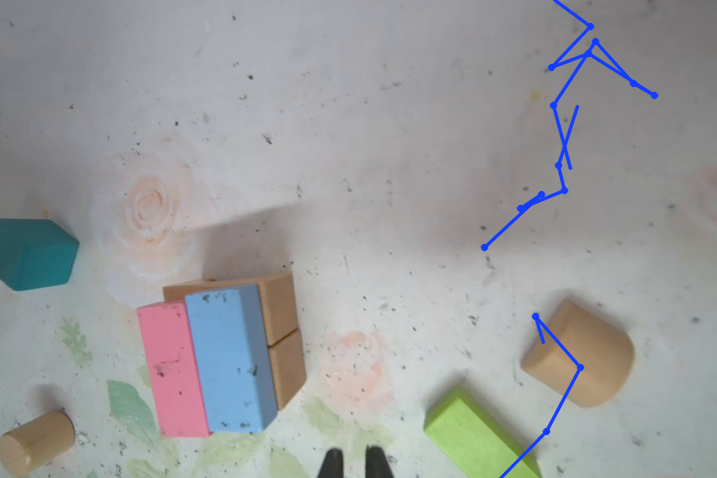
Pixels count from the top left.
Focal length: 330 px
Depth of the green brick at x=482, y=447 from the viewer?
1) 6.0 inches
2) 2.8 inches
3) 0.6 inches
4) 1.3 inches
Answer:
1)
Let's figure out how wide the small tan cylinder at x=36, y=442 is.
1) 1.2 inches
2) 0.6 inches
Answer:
1)
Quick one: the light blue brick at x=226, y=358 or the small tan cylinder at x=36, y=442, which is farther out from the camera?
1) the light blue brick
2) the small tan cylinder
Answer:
2)
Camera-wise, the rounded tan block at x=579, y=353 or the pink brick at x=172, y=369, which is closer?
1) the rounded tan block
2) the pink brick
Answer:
1)
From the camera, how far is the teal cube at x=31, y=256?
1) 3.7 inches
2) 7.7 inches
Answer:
2)
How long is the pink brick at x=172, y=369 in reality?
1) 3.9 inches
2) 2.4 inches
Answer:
2)
